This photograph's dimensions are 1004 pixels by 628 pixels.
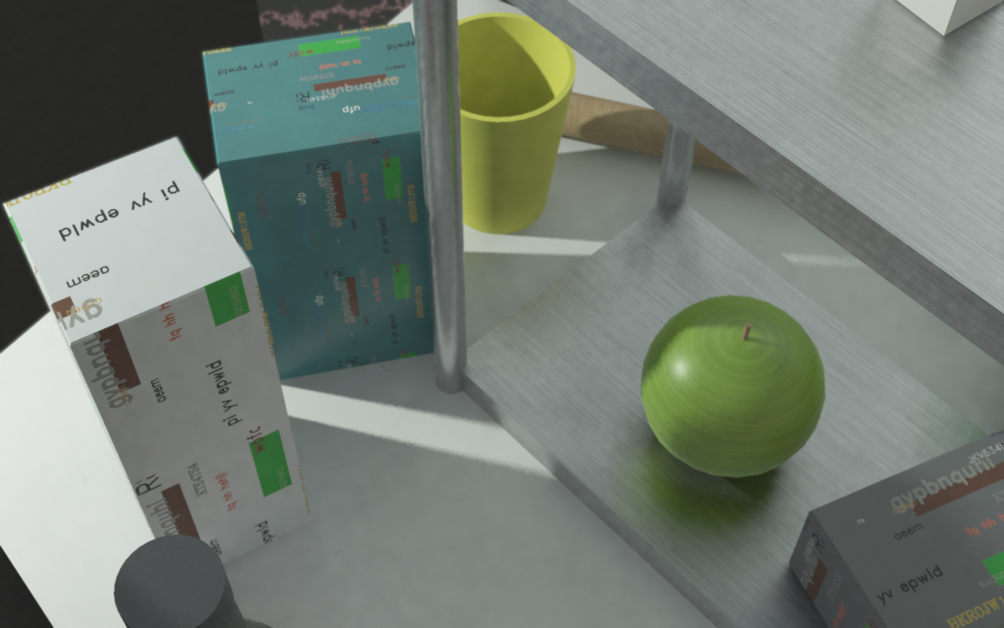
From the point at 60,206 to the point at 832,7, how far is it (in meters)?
0.278

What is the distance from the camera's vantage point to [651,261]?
71.1cm

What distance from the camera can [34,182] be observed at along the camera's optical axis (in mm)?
1103

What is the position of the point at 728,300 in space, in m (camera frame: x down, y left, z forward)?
(-0.006, -0.100, 0.611)

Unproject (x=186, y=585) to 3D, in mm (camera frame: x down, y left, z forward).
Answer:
(74, 86, 375)

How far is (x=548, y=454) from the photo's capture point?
0.647 meters

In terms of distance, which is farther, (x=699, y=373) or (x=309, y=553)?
(x=309, y=553)

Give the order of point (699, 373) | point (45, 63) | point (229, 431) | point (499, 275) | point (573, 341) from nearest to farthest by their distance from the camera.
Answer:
point (229, 431), point (699, 373), point (573, 341), point (499, 275), point (45, 63)

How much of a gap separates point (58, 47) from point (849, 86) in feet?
2.592

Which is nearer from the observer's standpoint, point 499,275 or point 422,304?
point 422,304

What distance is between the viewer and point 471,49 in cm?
70.9

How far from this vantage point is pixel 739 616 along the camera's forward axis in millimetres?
598

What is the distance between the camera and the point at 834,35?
41.8 centimetres

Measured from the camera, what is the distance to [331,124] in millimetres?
568

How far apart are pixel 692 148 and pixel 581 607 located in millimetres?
238

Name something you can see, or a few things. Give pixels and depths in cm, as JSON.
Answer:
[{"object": "cup", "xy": [513, 147], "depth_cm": 67.5}]

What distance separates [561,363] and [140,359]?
0.794 ft

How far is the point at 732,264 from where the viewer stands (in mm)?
710
